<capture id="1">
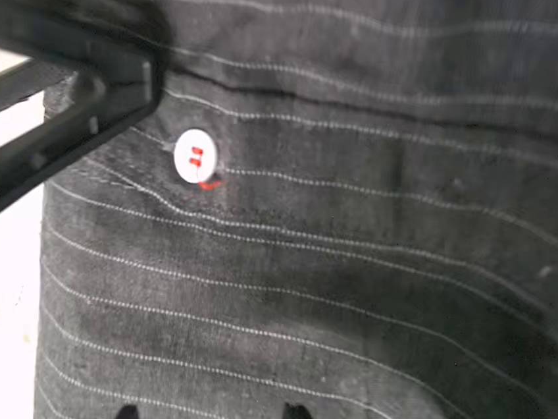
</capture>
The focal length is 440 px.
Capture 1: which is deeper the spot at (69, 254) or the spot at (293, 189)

the spot at (69, 254)

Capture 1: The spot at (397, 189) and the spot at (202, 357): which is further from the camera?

the spot at (202, 357)

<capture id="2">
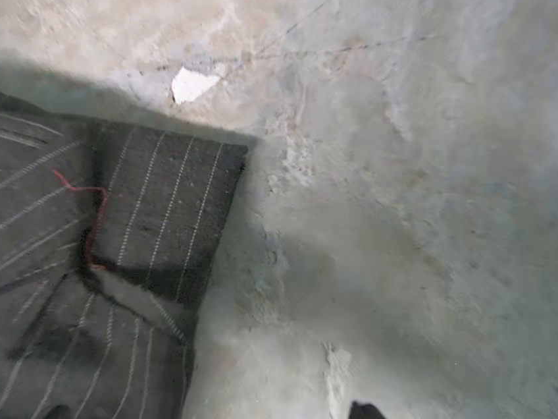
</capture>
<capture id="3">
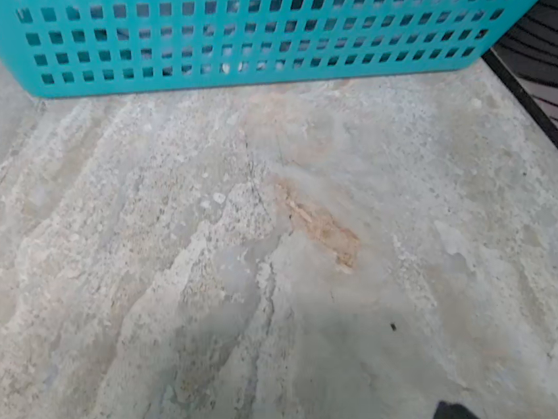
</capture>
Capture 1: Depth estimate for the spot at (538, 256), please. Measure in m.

0.093 m

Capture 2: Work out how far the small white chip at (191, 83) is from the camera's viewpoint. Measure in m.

0.185 m

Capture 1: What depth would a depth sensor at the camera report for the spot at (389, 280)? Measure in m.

0.107 m

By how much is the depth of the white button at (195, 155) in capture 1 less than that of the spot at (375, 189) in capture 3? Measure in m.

0.124 m

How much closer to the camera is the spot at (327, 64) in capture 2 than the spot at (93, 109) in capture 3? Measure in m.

0.053 m

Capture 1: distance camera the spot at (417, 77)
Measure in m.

0.085 m

